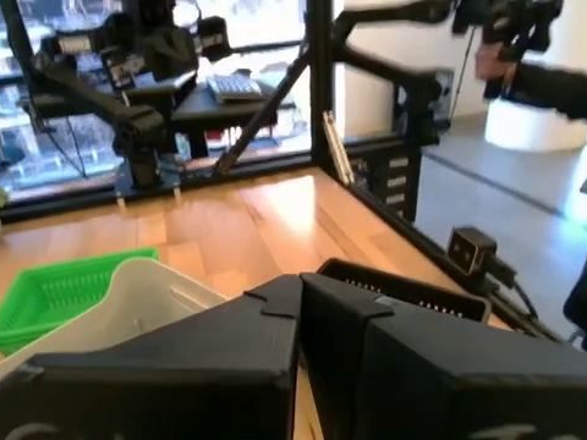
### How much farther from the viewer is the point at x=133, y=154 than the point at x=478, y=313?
16.3 inches

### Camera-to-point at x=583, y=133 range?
131.6 inches

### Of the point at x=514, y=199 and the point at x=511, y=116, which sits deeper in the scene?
the point at x=511, y=116

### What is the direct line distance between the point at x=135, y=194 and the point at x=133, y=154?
3.4 inches

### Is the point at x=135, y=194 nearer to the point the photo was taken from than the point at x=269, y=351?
no

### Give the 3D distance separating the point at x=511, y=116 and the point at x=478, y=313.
139.4 inches

